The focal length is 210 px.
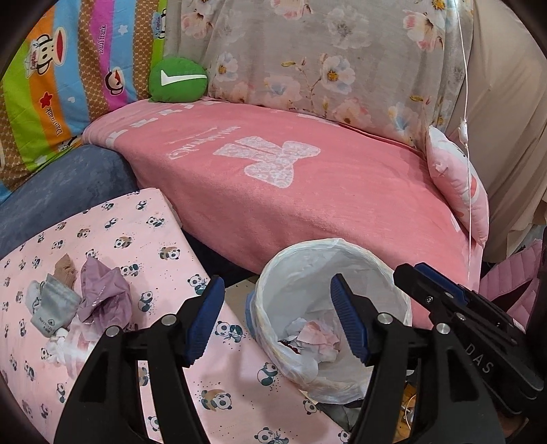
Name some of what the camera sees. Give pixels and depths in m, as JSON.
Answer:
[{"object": "lined bin", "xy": [301, 249], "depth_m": 0.339}, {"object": "panda-print bench", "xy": [144, 219], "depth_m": 0.345}]

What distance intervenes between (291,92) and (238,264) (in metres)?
0.802

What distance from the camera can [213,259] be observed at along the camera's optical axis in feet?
1.906

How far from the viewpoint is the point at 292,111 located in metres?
0.915

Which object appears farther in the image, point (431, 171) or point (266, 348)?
point (431, 171)

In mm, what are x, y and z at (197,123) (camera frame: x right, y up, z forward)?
(-281, 348, 634)

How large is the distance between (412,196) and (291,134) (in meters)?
0.426

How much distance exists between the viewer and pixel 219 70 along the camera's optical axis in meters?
0.858

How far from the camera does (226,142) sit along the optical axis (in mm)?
532

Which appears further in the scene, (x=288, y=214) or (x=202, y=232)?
(x=202, y=232)

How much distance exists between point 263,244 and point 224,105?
31.57 inches

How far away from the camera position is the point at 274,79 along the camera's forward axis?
82.0 centimetres

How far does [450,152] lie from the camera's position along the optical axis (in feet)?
1.563

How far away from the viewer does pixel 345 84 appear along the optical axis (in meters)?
0.714

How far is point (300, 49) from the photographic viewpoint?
67.3 cm

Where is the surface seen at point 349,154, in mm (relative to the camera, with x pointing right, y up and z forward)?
(220, 216, 601)

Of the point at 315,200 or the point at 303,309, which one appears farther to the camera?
the point at 303,309

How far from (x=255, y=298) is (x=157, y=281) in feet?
0.483
